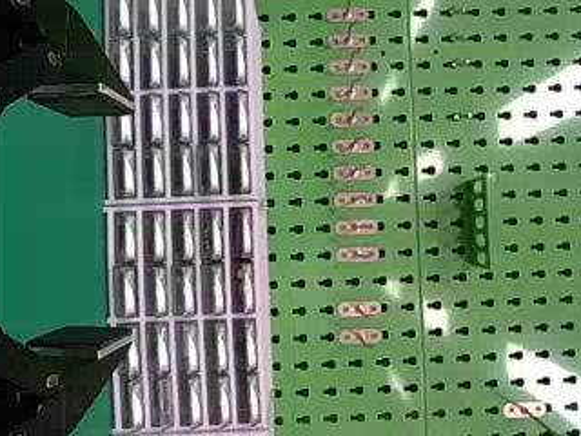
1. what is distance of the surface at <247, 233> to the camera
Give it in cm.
56.8 centimetres
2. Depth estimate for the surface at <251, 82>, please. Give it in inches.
23.9 inches
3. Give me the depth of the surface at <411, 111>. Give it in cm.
72.0 centimetres
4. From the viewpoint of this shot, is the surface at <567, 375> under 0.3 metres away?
no
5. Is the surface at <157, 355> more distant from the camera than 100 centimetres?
no
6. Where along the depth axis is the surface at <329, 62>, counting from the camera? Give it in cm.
72.9 centimetres
